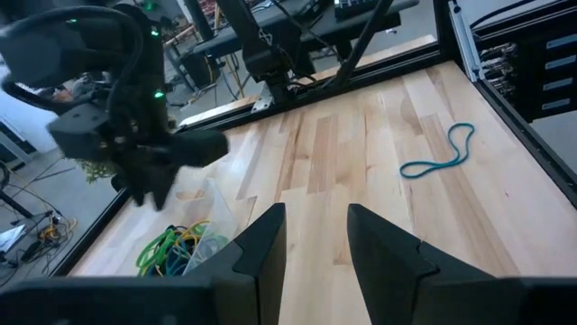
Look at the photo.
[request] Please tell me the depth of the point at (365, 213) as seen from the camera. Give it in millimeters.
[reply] 97 mm.
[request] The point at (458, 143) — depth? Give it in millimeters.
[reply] 385 mm.
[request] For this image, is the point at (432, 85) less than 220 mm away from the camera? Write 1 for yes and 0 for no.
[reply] 0
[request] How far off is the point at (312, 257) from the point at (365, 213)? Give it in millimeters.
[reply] 257 mm.
